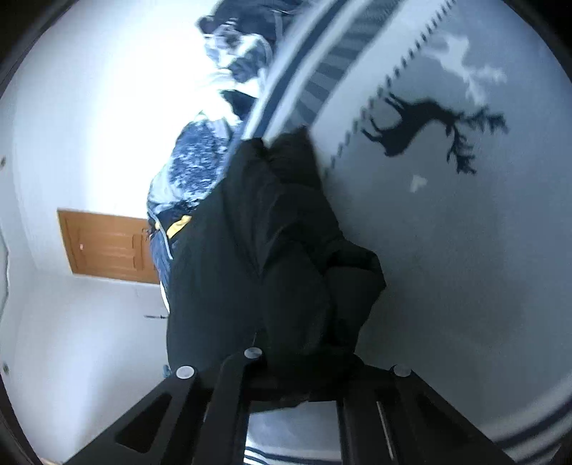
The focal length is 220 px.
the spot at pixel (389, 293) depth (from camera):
120 millimeters.
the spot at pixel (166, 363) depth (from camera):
1809 millimeters.
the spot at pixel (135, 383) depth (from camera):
1472 millimeters.
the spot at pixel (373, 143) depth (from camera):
141 millimeters.
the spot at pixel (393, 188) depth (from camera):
126 millimeters.
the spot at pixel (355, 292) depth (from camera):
106 millimeters.
